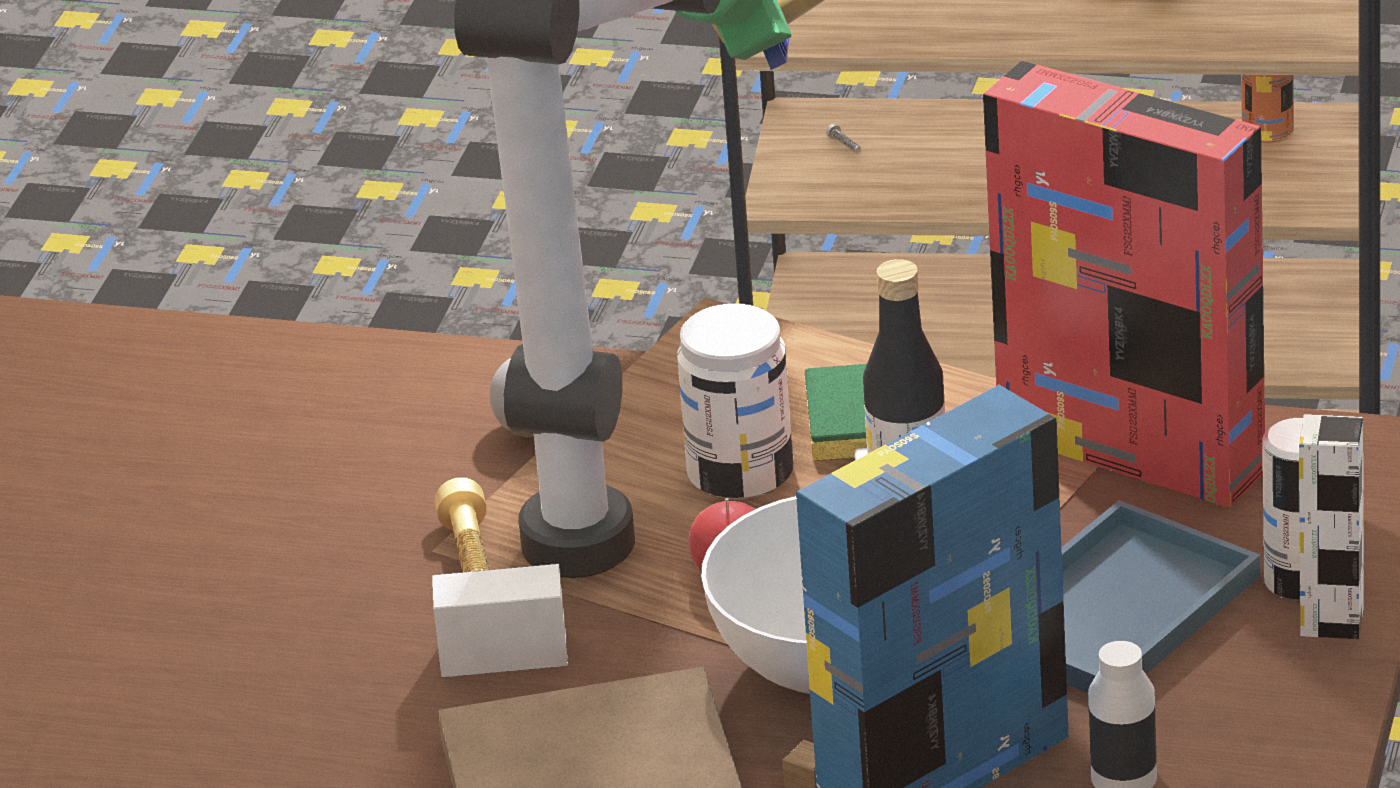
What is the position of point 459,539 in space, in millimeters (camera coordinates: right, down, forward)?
(-182, 110, 4188)

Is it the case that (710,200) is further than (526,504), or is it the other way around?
(710,200)

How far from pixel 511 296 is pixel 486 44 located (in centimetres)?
231.9

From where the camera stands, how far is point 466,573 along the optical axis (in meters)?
4.086

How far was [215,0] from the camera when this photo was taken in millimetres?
6842

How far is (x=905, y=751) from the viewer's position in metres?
3.863

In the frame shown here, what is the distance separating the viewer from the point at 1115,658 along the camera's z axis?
3869mm

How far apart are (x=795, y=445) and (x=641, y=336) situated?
6.056ft

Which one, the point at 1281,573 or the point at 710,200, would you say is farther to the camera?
the point at 710,200

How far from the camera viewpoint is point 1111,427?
4225 mm

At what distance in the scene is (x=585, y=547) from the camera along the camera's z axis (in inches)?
163.80

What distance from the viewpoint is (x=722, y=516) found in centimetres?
413.5

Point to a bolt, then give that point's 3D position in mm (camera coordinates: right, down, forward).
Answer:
(464,520), at (-179, 96, 4203)

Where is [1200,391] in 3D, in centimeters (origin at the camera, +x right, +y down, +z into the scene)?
(37.6, -0.2, 415.4)

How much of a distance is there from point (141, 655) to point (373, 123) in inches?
97.89

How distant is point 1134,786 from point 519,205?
0.610 meters

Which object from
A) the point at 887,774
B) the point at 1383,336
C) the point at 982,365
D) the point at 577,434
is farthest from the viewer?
the point at 1383,336

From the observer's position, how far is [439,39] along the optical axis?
672.5 centimetres

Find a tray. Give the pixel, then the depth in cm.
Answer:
[1143,586], 411.9 cm
